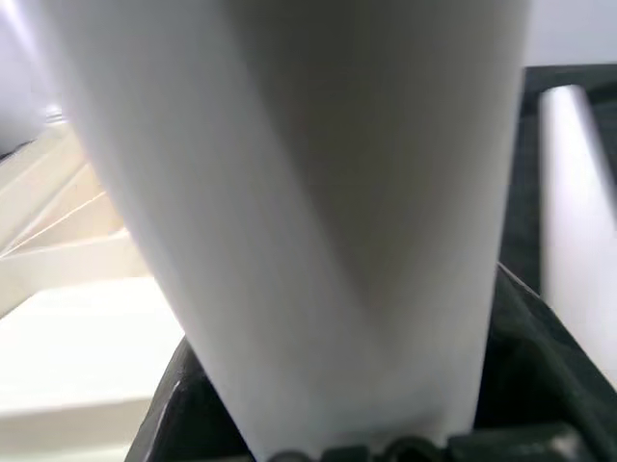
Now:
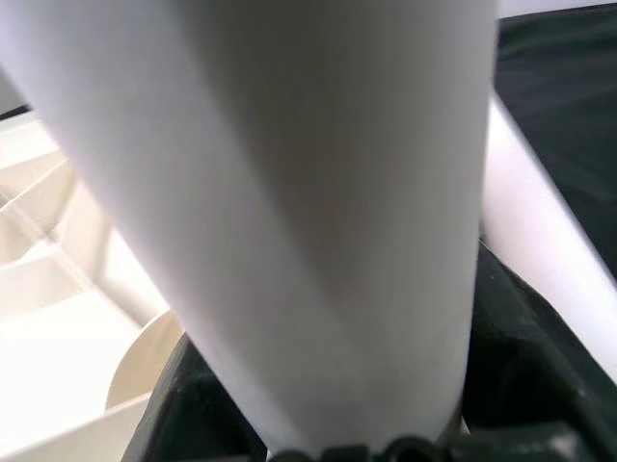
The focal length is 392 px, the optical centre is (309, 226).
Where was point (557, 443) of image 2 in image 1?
on the gripper
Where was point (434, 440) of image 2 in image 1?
on the gripper
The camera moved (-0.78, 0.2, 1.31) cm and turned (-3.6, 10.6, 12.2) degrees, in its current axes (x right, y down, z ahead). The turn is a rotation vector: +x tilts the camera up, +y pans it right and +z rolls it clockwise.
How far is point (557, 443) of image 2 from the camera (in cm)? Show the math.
Same point in image 1: it moves with the camera, so can't triangulate
Depth ≈ 5.1 cm
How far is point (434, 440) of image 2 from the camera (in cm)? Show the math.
Same point in image 1: it moves with the camera, so can't triangulate
Depth ≈ 6.1 cm
